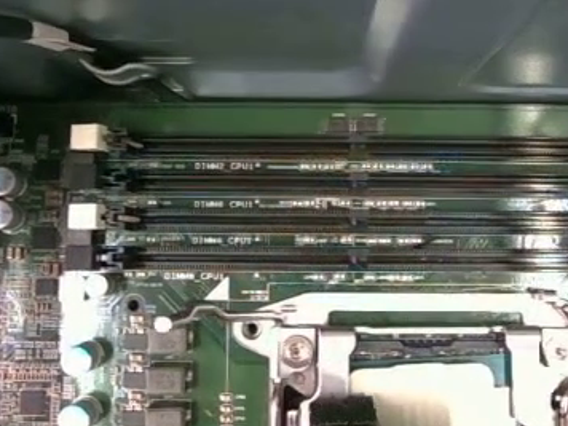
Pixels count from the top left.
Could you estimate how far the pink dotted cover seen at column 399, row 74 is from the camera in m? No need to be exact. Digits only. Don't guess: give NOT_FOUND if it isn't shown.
NOT_FOUND
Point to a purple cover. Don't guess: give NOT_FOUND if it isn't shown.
NOT_FOUND
